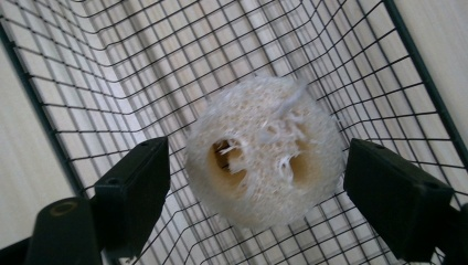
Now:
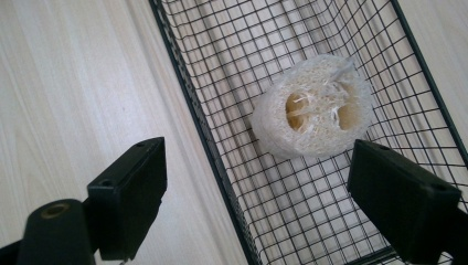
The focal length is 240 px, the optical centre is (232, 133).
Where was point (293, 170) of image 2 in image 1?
hidden
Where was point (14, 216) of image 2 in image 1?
out of view
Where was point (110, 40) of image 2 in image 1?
hidden
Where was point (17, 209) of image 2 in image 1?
out of view
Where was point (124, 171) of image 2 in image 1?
on the gripper
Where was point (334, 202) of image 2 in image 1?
[316, 243]
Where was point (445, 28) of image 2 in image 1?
out of view
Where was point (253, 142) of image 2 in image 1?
hidden
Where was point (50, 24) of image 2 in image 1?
out of view
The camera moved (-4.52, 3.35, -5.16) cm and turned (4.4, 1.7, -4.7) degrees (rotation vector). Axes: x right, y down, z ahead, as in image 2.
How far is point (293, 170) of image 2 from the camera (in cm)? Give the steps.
Match in image 1: hidden, so can't triangulate
Depth by eye ≈ 22.0 cm
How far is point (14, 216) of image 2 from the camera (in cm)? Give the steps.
Match in image 1: out of view, so can't triangulate
Depth by eye ≈ 21.9 cm
